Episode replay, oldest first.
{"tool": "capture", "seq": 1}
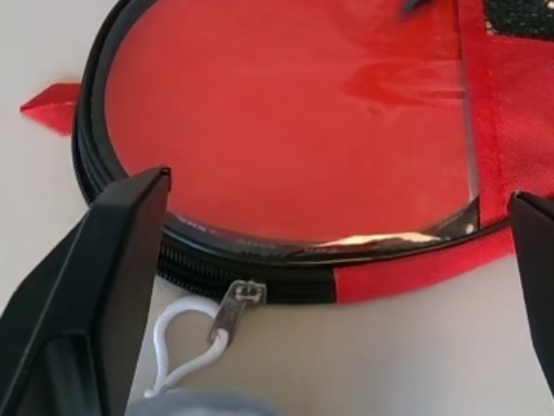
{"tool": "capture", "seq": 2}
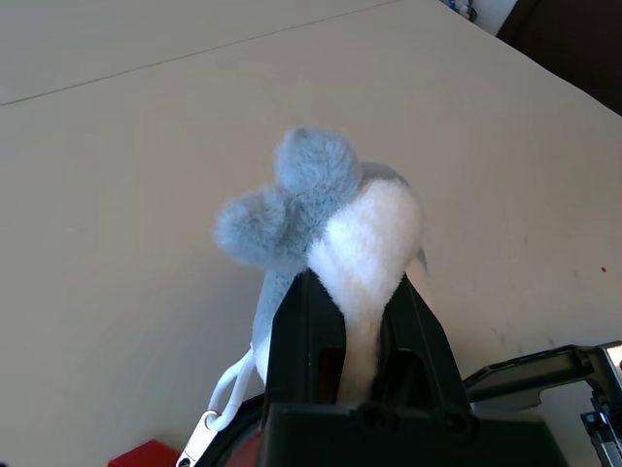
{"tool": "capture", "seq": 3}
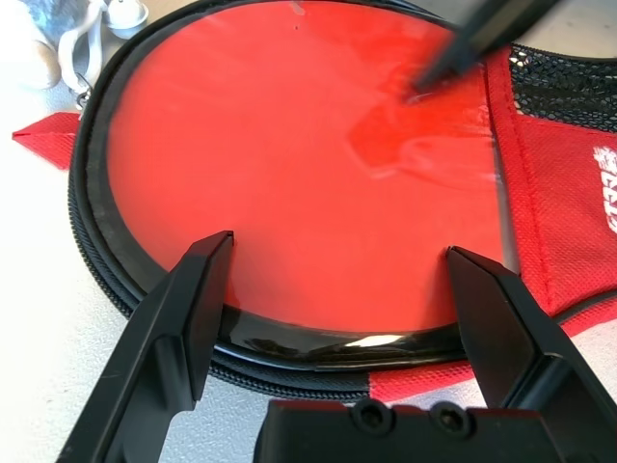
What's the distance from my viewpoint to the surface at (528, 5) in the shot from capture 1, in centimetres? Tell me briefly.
Estimated at 25 centimeters.
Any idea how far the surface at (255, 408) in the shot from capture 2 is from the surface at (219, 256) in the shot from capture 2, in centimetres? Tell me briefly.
Best guess: 9 centimeters.
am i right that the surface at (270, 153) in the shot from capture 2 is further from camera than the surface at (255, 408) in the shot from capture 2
yes
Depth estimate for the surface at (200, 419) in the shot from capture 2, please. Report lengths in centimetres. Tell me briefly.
The camera is 19 centimeters from the surface at (200, 419) in the shot from capture 2.
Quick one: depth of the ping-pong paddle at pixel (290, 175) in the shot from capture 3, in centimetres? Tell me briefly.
That's 13 centimeters.
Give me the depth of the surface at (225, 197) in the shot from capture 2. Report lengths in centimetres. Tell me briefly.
I'd say 27 centimeters.
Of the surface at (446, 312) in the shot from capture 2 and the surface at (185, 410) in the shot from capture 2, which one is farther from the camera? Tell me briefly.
My answer is the surface at (446, 312) in the shot from capture 2.
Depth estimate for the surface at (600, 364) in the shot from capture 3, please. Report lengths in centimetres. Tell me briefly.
The depth is 14 centimeters.
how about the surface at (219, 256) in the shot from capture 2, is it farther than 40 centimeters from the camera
no
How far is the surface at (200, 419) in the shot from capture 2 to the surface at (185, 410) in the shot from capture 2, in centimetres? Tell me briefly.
About 1 centimeter.
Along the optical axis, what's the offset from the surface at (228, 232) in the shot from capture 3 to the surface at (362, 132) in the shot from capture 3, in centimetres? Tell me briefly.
It's 3 centimeters farther away.
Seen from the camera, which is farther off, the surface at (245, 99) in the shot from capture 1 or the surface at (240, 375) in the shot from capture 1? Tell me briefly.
The surface at (245, 99) in the shot from capture 1 is farther.
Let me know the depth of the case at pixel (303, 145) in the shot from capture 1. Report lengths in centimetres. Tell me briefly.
Close to 23 centimeters.
